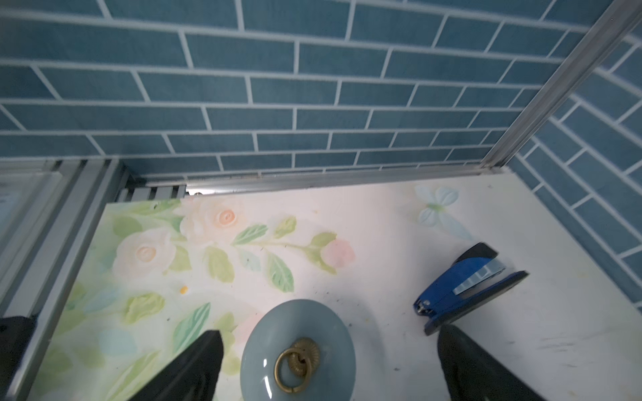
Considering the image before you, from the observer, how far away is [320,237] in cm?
31.8

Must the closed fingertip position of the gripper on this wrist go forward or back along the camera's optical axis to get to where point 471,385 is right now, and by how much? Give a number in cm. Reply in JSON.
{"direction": "back", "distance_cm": 2.3}

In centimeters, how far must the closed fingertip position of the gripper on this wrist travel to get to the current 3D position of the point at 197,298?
21.2

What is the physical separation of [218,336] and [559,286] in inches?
18.20

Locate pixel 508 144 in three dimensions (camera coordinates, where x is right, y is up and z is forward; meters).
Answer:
(0.371, 0.114, 0.448)

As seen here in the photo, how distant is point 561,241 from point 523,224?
62 mm

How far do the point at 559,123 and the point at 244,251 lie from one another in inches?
23.55

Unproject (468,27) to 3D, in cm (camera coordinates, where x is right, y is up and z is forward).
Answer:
(19.5, 22.1, 30.0)

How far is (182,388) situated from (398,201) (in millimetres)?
360

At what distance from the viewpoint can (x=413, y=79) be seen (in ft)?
1.104

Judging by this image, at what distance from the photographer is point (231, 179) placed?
39.2 centimetres

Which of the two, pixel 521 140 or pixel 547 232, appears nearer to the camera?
pixel 547 232

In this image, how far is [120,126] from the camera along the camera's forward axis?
1.011ft

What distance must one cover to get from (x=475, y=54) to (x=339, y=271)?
35.2 centimetres

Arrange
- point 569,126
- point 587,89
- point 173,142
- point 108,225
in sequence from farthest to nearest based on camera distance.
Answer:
point 569,126
point 587,89
point 173,142
point 108,225

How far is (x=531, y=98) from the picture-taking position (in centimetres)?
40.4

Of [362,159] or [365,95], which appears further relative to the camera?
[362,159]

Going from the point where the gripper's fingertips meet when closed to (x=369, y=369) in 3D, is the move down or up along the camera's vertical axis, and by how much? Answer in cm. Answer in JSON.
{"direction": "down", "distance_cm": 10.8}

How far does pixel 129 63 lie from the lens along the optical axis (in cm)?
25.7

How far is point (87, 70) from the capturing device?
0.833ft

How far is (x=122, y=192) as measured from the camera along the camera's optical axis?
33.5cm

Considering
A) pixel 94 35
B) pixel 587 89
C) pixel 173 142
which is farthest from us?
pixel 587 89

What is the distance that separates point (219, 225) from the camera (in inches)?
12.02

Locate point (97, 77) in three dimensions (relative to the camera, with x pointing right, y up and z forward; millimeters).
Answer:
(-261, 139, 261)

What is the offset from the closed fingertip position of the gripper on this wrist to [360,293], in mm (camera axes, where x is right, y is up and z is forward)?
(47, -50, 183)

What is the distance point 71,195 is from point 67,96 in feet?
0.380
